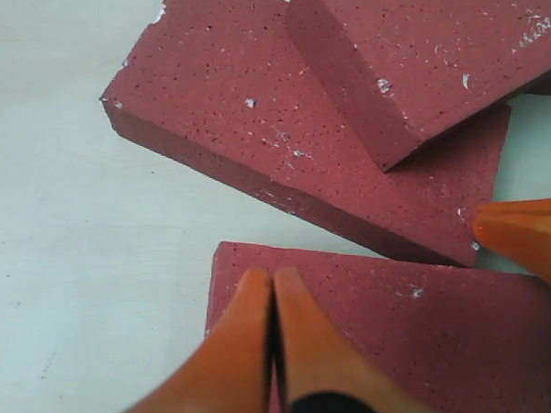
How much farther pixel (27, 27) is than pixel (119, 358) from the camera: 0.04 m.
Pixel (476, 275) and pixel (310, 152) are 0.11 m apart.
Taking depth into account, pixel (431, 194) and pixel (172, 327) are 0.18 m apart.
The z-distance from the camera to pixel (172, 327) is 0.28 m.
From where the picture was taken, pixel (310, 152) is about 0.27 m away.
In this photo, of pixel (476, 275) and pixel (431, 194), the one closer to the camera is pixel (476, 275).
